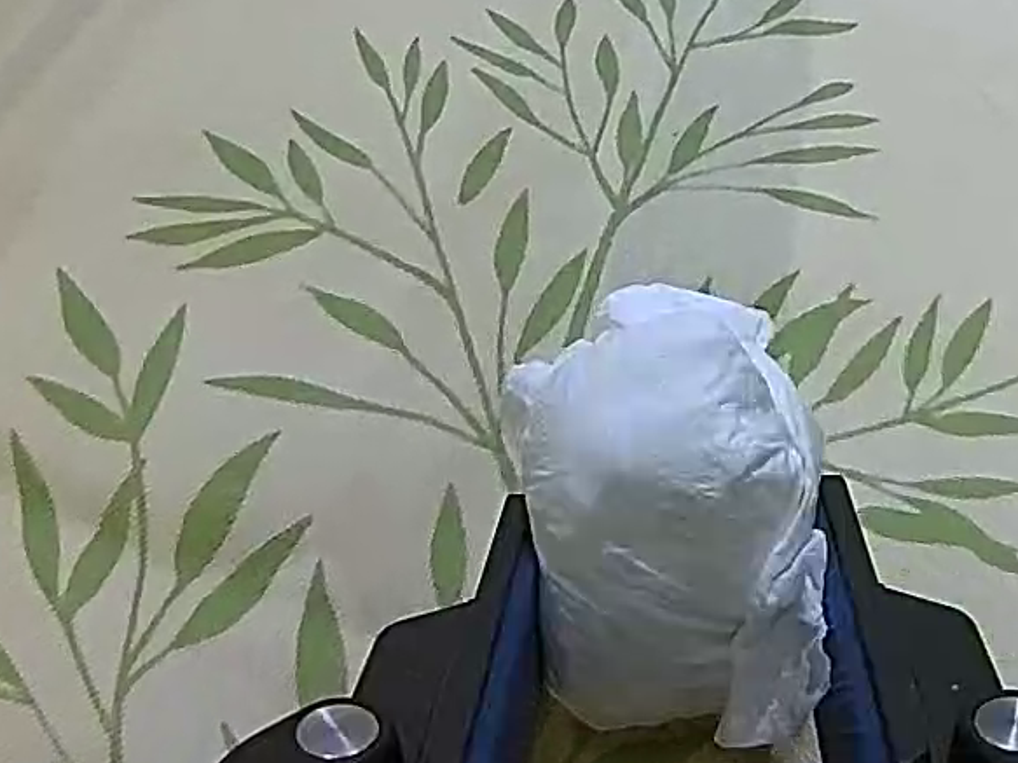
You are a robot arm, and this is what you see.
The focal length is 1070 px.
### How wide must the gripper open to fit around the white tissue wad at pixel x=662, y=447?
2.8 cm

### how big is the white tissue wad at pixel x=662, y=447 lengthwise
4.7 cm

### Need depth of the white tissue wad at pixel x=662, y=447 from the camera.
10.2 cm

